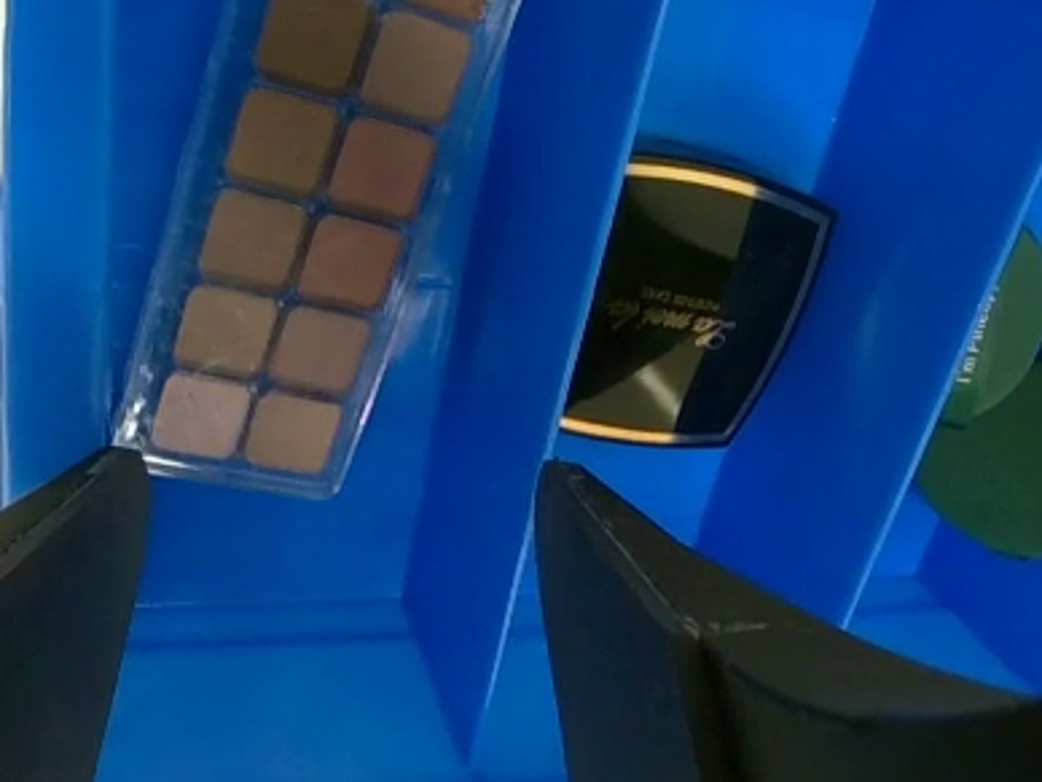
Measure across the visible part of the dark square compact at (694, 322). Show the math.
True span ~ 6.3 cm
Endpoints: (661, 444), (735, 172)
Span in pixels = sqrt((735 - 661)**2 + (444 - 172)**2) = 282 px
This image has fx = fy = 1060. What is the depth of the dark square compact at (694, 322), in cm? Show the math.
Distance from the camera = focal length * true span / span in pixels = 1060 * 6.3 / 282 = 23.7 cm
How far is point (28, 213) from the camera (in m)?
0.129
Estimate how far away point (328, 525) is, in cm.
25.6
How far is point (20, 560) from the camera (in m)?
0.103
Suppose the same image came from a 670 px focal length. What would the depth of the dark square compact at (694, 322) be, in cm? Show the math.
Distance from the camera = focal length * true span / span in pixels = 670 * 6.3 / 282 = 15.0 cm
